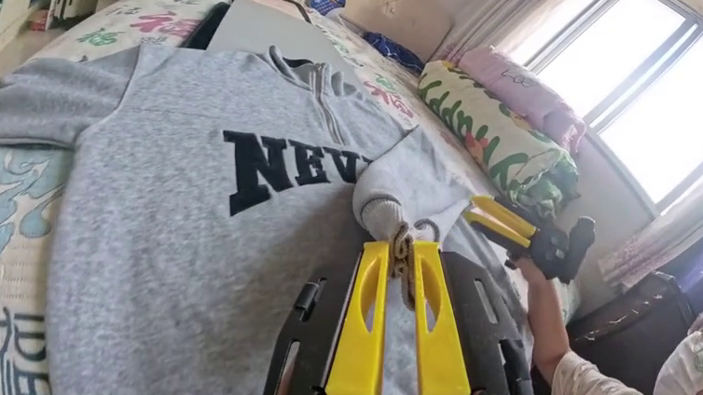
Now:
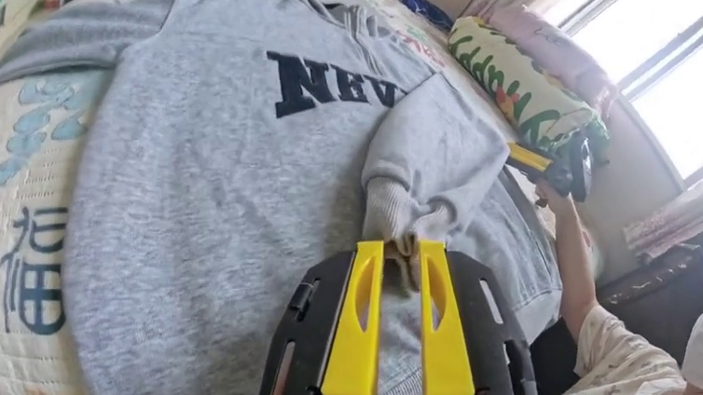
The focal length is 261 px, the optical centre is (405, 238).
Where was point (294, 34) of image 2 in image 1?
[254, 103]
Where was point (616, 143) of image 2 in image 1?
[586, 176]
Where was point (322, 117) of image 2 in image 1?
[276, 210]
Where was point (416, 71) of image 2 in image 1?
[381, 130]
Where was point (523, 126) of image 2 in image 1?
[492, 170]
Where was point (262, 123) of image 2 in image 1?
[216, 223]
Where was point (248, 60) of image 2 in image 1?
[203, 143]
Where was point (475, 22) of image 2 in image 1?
[444, 66]
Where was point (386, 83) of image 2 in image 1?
[348, 153]
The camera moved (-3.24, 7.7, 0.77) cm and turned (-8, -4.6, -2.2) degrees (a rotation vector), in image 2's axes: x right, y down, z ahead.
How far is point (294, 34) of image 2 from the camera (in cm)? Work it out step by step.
Same point in image 1: (254, 103)
Lens distortion: too large to triangulate
Depth by eye: about 42.1 cm
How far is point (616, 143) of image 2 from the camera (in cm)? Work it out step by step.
Same point in image 1: (586, 176)
Lens distortion: too large to triangulate
Depth by eye: about 155.5 cm
